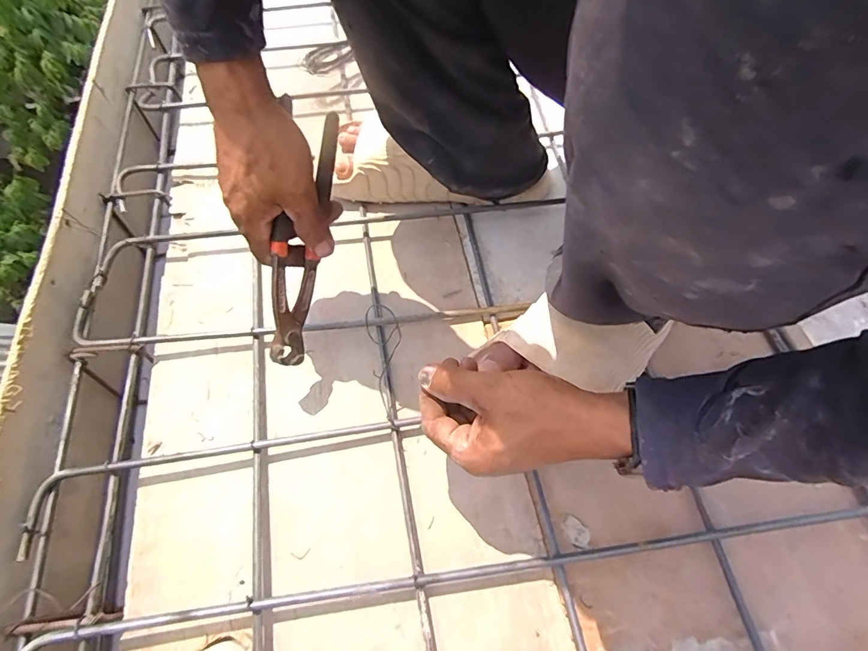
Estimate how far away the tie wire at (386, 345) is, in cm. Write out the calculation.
Edges: (375, 302), (397, 419)
Physical span ≈ 12.0 cm
Span in pixels = √((397 − 375)² + (419 − 302)²) = 119 px
Focal length ≈ 460 px
Distance = focal length × physical span ÷ span in pixels = 460 × 12.0 ÷ 119 = 46.4 cm
